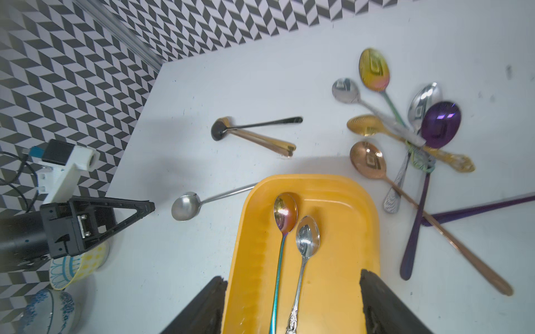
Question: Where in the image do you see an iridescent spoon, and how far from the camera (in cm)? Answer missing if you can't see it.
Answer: <285, 212>, 25.3 centimeters

